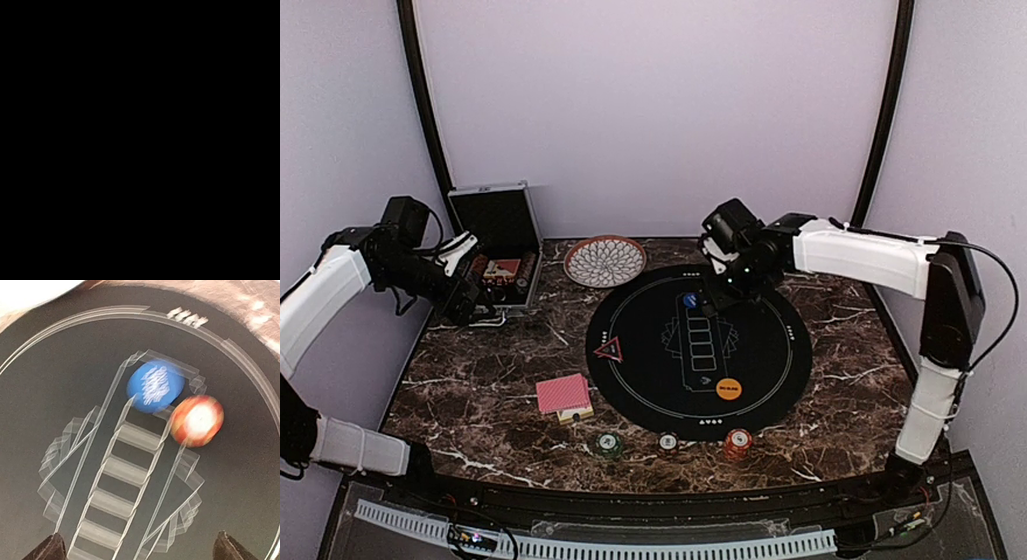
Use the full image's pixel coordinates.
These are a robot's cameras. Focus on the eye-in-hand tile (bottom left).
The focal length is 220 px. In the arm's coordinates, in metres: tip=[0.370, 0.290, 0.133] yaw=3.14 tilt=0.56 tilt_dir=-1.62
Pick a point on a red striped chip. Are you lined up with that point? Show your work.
Red striped chip: pixel (196, 420)
Spot straight below the gripper: (136, 502)
Error right in the image ≈ 0.057 m
Error up in the image ≈ 0.079 m
Image right, in the arm's axes = (cos(yaw), sin(yaw)) = (cos(3.14), sin(3.14)) = (-1.000, 0.002)
Image up, in the arm's axes = (-sin(yaw), cos(yaw)) = (-0.002, -1.000)
Move = error right × image right + error up × image up = 0.057 × (-1.000, 0.002) + 0.079 × (-0.002, -1.000) = (-0.057, -0.079) m
Target = tip + move = (0.370, 0.290) + (-0.057, -0.079) = (0.313, 0.211) m
Distance to move = √((-0.057)² + (-0.079)²) = 0.097 m
Lined up (within 0.02 m)? 0.097 ≥ 0.02, so no
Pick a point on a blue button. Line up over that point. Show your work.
Blue button: pixel (155, 387)
Spot straight below the gripper: (136, 502)
Error right in the image ≈ 0.020 m
Error up in the image ≈ 0.115 m
Image right, in the arm's axes = (cos(yaw), sin(yaw)) = (cos(3.14), sin(3.14)) = (-1.000, 0.002)
Image up, in the arm's axes = (-sin(yaw), cos(yaw)) = (-0.002, -1.000)
Move = error right × image right + error up × image up = 0.020 × (-1.000, 0.002) + 0.115 × (-0.002, -1.000) = (-0.020, -0.115) m
Target = tip + move = (0.370, 0.290) + (-0.020, -0.115) = (0.350, 0.175) m
Distance to move = √((-0.020)² + (-0.115)²) = 0.117 m
Lined up to begin with (within 0.02 m)? 0.117 ≥ 0.02, so no
